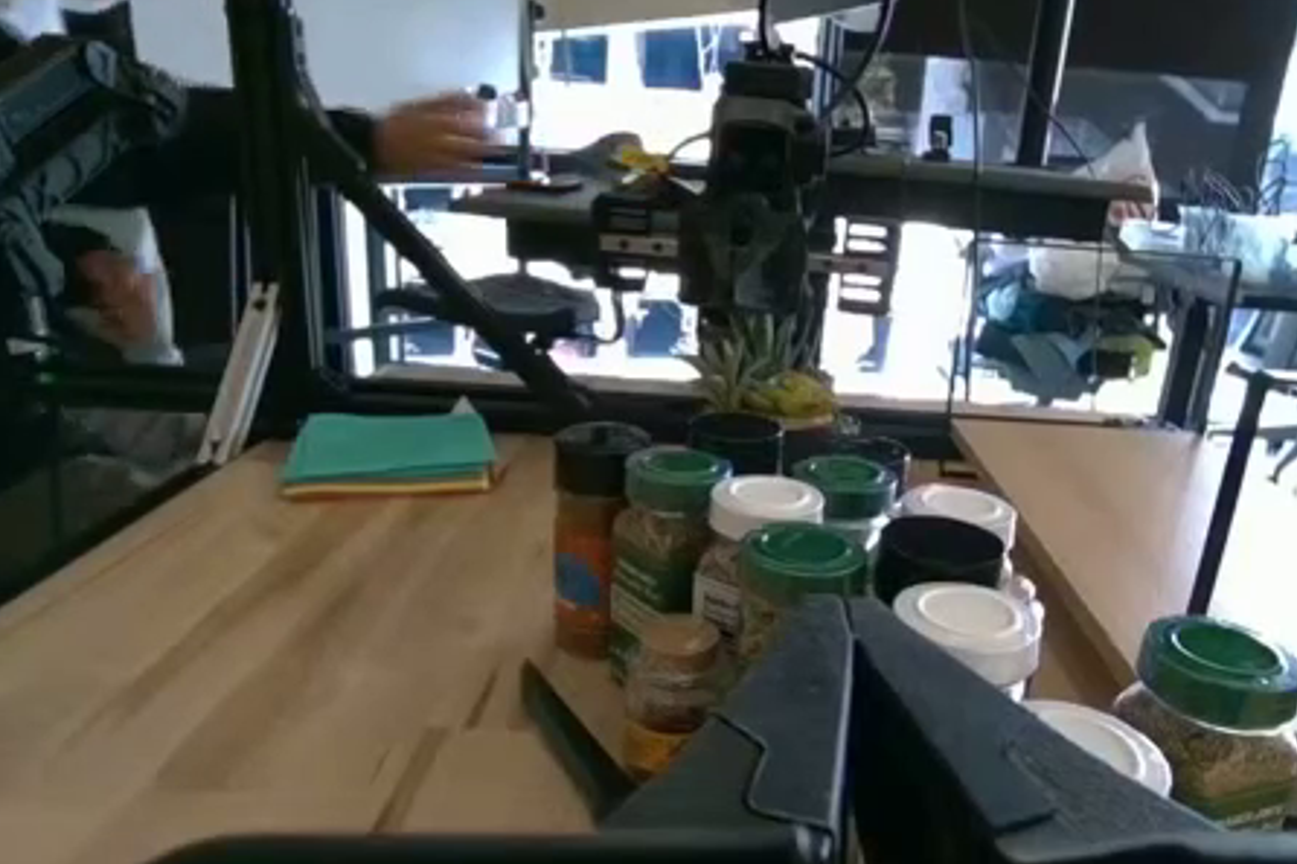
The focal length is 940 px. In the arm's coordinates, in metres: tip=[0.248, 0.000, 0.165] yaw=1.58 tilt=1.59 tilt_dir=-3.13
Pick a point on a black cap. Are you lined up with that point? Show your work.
Black cap: pixel (600, 443)
Where the gripper would land if lowered vertically: below the image
Error right in the image ≈ -0.074 m
Error up in the image ≈ 0.306 m
Image right, in the arm's axes = (cos(yaw), sin(yaw)) = (cos(1.58), sin(1.58)) = (-0.009, 1.000)
Image up, in the arm's axes = (-sin(yaw), cos(yaw)) = (-1.000, -0.009)
Move = error right × image right + error up × image up = -0.074 × (-0.009, 1.000) + 0.306 × (-1.000, -0.009) = (-0.305, -0.077) m
New position = tip + move = (0.248, 0.000) + (-0.305, -0.077) = (-0.057, -0.077) m
Length of the move = √((-0.305)² + (-0.077)²) = 0.315 m
Lined up (within 0.02 m)? 0.315 ≥ 0.02, so no
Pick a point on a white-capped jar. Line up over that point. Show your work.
White-capped jar: pixel (760, 501)
Where the gripper would land if lowered vertically: below the image
Error right in the image ≈ -0.003 m
Error up in the image ≈ 0.235 m
Image right, in the arm's axes = (cos(yaw), sin(yaw)) = (cos(1.58), sin(1.58)) = (-0.009, 1.000)
Image up, in the arm's axes = (-sin(yaw), cos(yaw)) = (-1.000, -0.009)
Move = error right × image right + error up × image up = -0.003 × (-0.009, 1.000) + 0.235 × (-1.000, -0.009) = (-0.235, -0.005) m
New position = tip + move = (0.248, 0.000) + (-0.235, -0.005) = (0.013, -0.005) m
Length of the move = √((-0.235)² + (-0.005)²) = 0.235 m
Lined up to begin with (within 0.02 m)? 0.235 ≥ 0.02, so no
